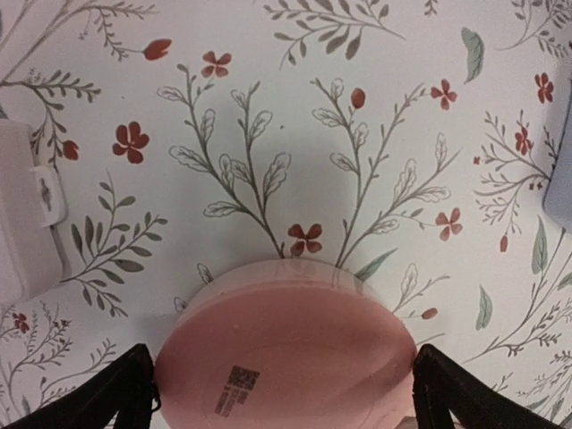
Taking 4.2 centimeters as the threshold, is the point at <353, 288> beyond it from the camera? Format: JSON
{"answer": true}
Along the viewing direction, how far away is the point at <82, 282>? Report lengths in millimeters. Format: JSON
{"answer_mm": 118}
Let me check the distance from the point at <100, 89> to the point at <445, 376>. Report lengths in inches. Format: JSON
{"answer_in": 6.4}
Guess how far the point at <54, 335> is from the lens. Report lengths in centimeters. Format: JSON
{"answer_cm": 12.2}
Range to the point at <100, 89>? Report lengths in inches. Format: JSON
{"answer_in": 4.1}
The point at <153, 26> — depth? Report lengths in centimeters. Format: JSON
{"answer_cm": 10.0}
